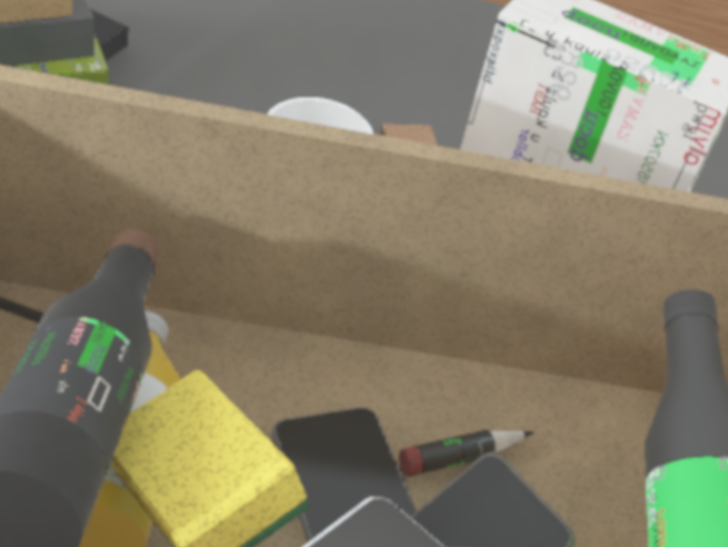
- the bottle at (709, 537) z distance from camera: 54.6 cm
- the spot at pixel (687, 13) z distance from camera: 250.5 cm
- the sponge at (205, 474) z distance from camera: 54.9 cm
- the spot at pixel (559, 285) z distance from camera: 74.0 cm
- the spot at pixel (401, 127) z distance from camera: 93.8 cm
